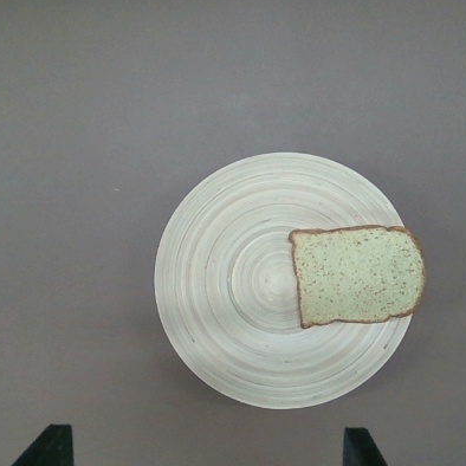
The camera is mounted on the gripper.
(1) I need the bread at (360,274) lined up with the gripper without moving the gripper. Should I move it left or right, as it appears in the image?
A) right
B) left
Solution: B
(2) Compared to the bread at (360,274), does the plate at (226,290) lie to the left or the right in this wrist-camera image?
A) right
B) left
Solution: B
